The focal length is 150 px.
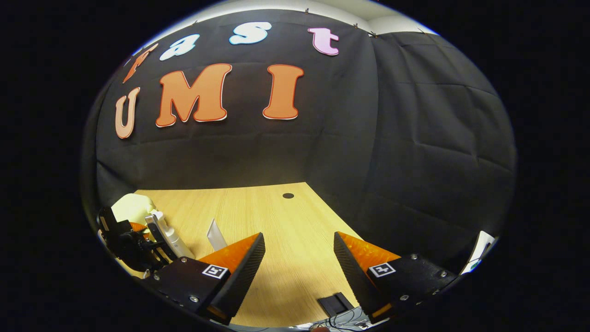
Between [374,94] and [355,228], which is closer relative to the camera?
[374,94]

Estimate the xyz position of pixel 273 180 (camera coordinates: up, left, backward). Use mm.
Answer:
(-64, 119, -775)

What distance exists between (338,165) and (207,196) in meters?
0.711

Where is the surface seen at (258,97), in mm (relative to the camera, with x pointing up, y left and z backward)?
(357, 161, -555)

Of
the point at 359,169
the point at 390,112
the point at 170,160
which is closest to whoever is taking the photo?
the point at 170,160

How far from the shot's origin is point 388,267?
6.0 centimetres

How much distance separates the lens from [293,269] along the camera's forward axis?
0.926 ft

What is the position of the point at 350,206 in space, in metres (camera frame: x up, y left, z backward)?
(-0.275, -0.362, -0.908)

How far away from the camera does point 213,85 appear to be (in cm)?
45.1

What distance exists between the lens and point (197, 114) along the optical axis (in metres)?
0.486

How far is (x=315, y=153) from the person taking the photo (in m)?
0.779

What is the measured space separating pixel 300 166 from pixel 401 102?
68.4cm

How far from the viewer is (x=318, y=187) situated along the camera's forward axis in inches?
33.74

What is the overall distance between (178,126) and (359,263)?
2.469 feet

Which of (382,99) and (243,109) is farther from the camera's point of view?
(382,99)

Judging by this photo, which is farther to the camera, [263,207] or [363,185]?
[363,185]

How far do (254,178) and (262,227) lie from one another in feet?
1.126

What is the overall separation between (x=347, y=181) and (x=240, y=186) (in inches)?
23.95

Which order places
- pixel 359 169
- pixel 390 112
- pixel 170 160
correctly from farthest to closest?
1. pixel 359 169
2. pixel 390 112
3. pixel 170 160

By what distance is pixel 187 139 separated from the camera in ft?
1.705

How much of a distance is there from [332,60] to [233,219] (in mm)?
968

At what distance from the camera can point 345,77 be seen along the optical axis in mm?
627

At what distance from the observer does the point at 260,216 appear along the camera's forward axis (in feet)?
1.656
